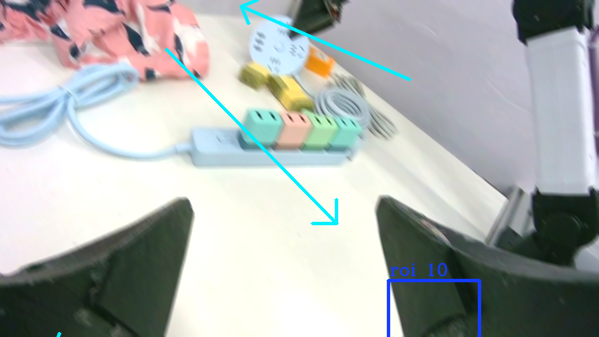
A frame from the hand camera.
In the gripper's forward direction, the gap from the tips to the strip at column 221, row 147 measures seventeen centimetres.
